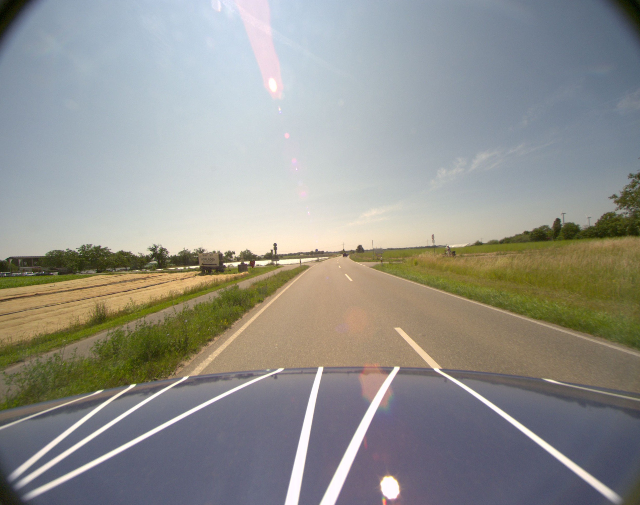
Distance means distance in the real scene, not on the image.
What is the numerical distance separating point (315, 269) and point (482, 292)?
16484 mm

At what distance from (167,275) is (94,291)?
1444 centimetres

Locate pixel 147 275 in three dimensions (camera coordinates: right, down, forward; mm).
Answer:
(-29533, 3454, 38191)

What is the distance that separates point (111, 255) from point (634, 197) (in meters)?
99.6

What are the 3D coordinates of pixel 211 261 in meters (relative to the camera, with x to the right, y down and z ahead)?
(-16.06, 0.98, 32.84)

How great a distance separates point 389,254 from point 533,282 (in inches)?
1540

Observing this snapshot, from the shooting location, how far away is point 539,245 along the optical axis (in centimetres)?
3435

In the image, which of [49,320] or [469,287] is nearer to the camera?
[469,287]

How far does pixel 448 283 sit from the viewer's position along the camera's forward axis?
10.6 m

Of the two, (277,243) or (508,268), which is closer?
(508,268)

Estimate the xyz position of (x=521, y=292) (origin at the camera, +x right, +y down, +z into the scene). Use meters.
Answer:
(7.58, 1.42, 8.52)

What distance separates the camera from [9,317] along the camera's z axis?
1205 cm

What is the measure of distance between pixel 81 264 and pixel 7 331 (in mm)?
74643

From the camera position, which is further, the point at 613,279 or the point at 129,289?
the point at 129,289

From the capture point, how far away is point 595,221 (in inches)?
3045

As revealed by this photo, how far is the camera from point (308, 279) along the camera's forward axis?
14.5 metres

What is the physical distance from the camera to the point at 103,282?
104 ft

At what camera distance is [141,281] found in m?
28.5

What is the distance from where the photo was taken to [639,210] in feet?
62.4

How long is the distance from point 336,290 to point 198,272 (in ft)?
103

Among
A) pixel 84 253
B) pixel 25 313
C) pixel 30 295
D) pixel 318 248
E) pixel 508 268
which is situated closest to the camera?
pixel 508 268

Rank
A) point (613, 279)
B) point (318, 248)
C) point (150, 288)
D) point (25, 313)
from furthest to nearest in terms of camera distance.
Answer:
point (318, 248), point (150, 288), point (25, 313), point (613, 279)

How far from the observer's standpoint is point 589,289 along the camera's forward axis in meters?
7.70
